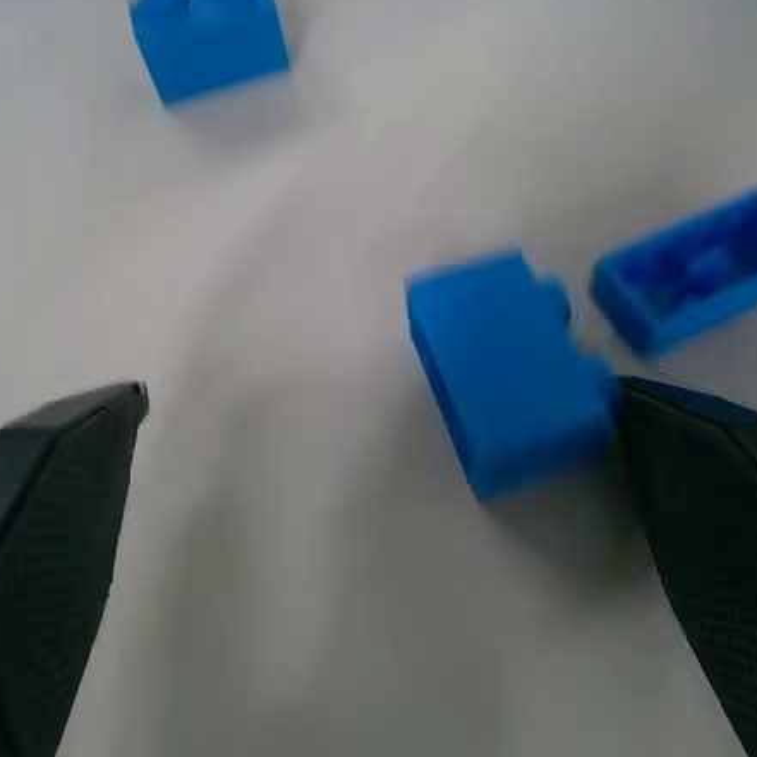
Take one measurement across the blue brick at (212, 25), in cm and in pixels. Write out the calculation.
Real size ≈ 3.2 cm
Endpoints: (140, 47), (275, 7)
Size in pixels = √((275 − 140)² + (47 − 7)²) = 141 px
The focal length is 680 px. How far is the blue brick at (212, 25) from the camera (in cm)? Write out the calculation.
Distance from the camera = focal length × real size ÷ size in pixels = 680 × 3.2 ÷ 141 = 15.4 cm
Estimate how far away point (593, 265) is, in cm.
12.3
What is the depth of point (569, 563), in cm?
9.6
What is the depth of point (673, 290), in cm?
11.0
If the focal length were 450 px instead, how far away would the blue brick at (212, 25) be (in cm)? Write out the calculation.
Distance from the camera = focal length × real size ÷ size in pixels = 450 × 3.2 ÷ 141 = 10.2 cm
